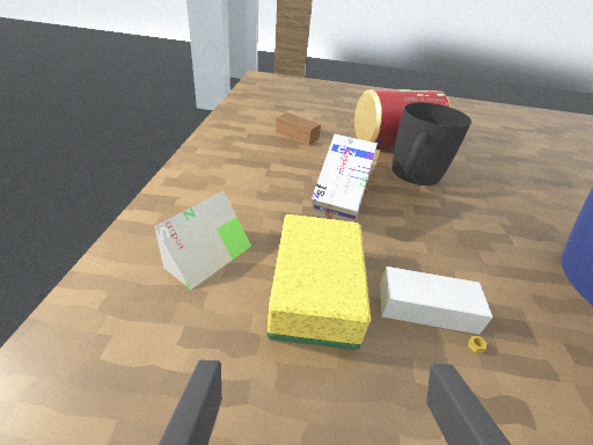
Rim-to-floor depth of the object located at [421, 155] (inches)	2.9
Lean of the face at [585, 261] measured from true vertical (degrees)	11
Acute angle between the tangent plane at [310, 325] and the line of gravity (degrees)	0
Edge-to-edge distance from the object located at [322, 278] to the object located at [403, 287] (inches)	0.7
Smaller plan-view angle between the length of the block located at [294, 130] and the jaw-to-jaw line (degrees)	34
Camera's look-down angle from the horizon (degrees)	38
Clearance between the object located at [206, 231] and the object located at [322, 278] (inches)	1.0
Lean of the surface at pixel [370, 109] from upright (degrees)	1
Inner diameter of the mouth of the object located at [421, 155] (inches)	2.8
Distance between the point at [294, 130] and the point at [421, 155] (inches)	6.8
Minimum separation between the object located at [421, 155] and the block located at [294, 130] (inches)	4.2
